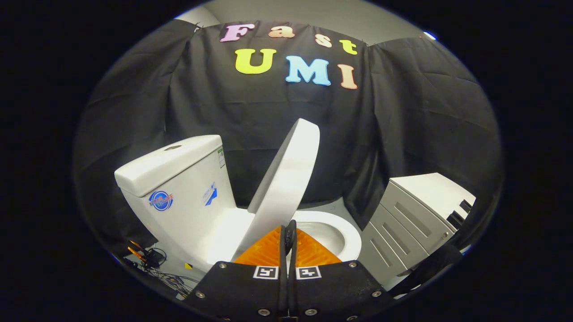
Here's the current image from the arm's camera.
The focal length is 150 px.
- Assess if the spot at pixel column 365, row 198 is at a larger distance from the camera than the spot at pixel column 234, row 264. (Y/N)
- Y
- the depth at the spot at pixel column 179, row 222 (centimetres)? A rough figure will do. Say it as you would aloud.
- twenty centimetres
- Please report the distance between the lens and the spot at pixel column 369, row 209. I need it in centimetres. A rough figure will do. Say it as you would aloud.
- one hundred ten centimetres
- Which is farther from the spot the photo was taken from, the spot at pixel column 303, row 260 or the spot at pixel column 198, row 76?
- the spot at pixel column 198, row 76
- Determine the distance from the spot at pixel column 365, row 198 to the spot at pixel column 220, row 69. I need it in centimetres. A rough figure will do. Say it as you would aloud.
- one hundred seventy-four centimetres
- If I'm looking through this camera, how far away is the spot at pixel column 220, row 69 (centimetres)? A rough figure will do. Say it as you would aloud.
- eighty centimetres
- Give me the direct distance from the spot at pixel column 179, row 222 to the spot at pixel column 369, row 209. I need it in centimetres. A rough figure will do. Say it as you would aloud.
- one hundred thirty-one centimetres
